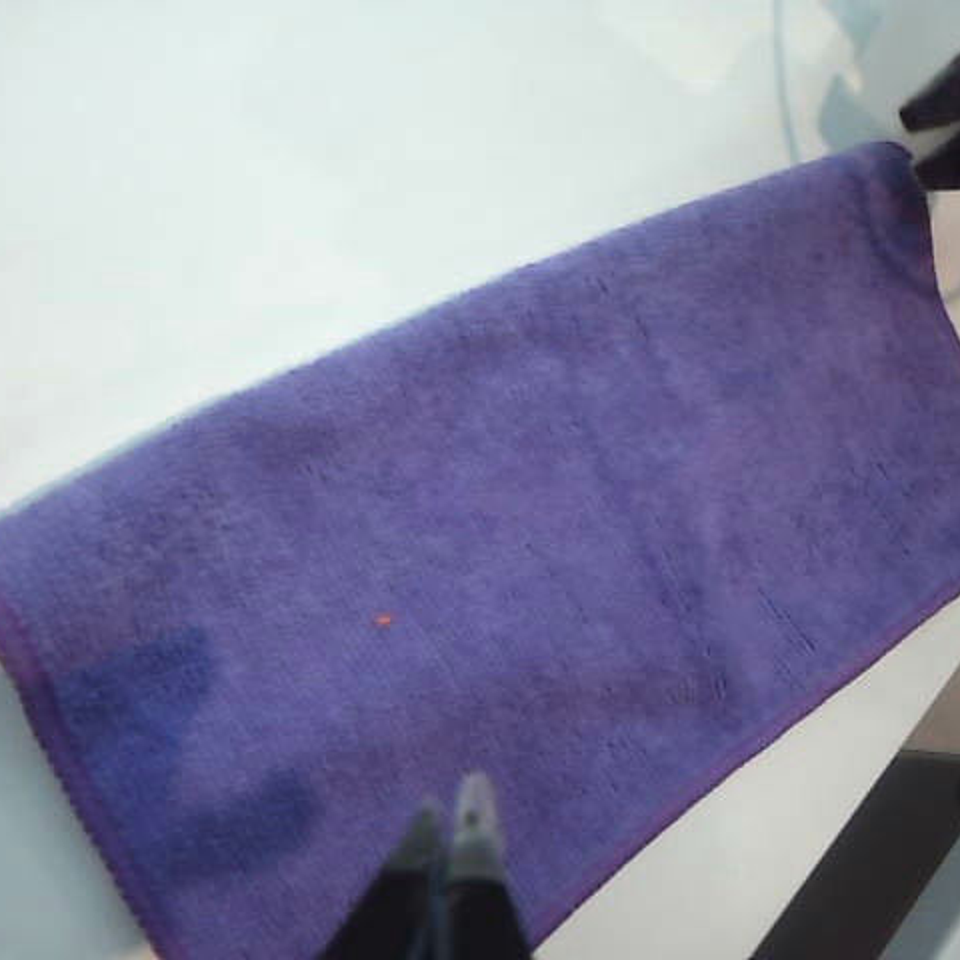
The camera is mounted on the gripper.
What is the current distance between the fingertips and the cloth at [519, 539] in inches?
5.2 inches.
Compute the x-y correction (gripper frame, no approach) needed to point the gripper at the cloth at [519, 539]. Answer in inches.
Right by 0.2 inches, down by 1.6 inches.
